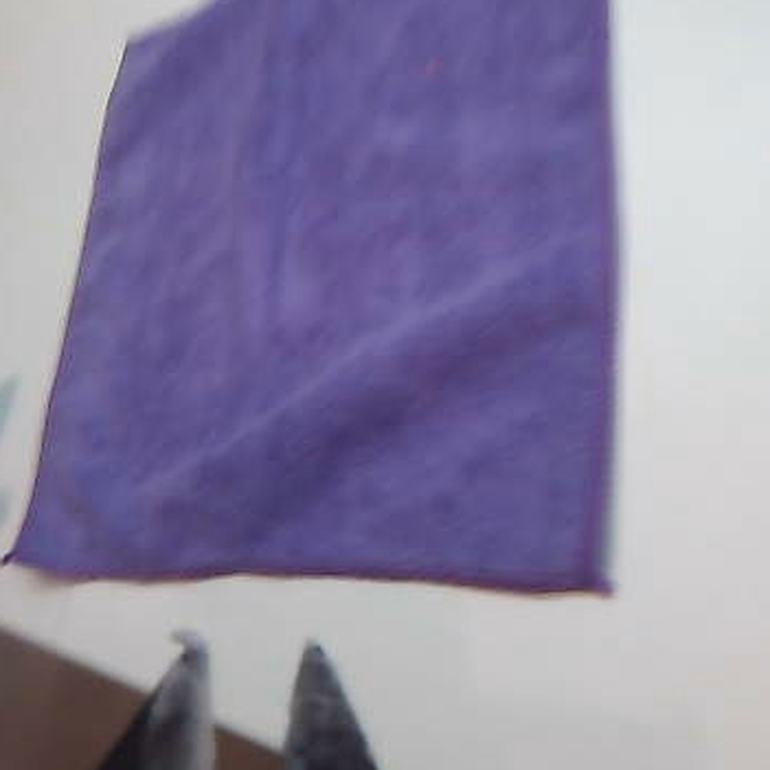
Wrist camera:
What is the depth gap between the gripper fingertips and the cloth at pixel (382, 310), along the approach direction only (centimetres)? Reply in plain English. To be level with the cloth at pixel (382, 310), the gripper must still advance 23.5 cm.
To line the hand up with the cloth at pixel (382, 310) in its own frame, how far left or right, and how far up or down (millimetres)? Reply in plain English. To center the cloth at pixel (382, 310) on the tool axis, the gripper moves 16 mm to the right and 119 mm down.
